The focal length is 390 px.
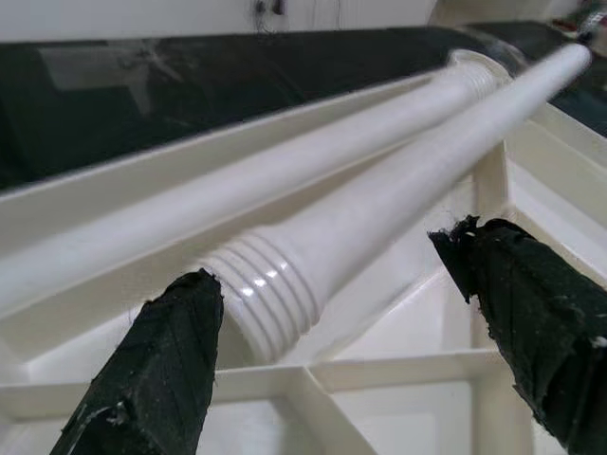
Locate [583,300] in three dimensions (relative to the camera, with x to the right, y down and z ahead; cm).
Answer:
(4.8, 1.3, 6.5)

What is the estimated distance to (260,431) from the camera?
0.435 ft

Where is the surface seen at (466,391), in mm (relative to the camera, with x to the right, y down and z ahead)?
(65, 67, 153)

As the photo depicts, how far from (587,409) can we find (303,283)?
7.8 centimetres

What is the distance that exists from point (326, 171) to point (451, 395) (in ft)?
0.356

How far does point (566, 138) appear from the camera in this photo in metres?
0.304

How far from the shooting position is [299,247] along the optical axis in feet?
0.432

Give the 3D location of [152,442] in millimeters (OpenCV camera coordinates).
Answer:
(-24, 35, 62)

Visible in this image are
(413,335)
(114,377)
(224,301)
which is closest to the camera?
(114,377)

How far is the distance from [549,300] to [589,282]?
11 mm

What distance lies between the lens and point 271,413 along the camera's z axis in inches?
5.40

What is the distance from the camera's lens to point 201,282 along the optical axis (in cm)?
8.8

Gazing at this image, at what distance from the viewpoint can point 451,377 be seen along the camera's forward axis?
15.3 cm

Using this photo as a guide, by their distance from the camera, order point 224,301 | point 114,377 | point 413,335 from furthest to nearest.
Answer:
1. point 413,335
2. point 224,301
3. point 114,377

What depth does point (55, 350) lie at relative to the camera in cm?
14.1

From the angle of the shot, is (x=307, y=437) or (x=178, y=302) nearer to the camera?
(x=178, y=302)

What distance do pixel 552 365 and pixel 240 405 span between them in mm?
104

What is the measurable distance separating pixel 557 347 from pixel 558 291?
10 millimetres

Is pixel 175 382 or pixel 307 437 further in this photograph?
pixel 307 437

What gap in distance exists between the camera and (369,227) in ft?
0.503

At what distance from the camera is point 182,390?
75 millimetres

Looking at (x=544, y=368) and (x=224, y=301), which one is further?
(x=224, y=301)
